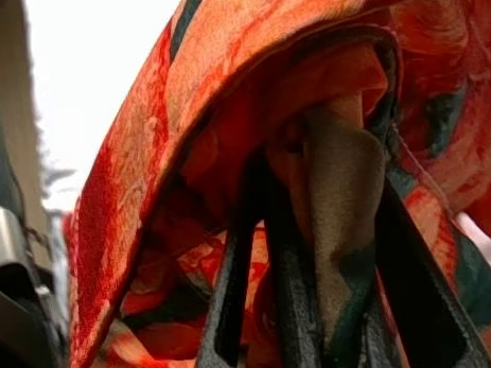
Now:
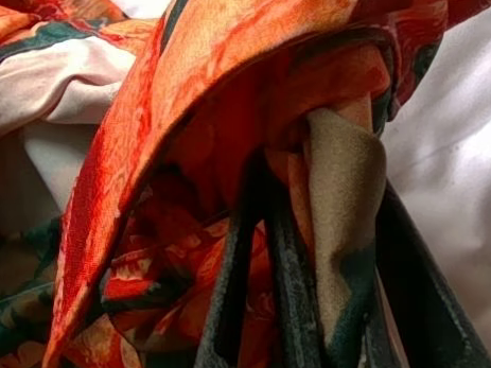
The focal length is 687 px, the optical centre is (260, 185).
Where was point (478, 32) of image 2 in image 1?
out of view
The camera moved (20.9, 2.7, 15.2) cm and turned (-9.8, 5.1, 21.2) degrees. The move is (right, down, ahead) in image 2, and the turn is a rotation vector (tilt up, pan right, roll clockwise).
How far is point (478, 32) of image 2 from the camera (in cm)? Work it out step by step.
In image 1: out of view, so can't triangulate
Estimated depth ≈ 31.2 cm
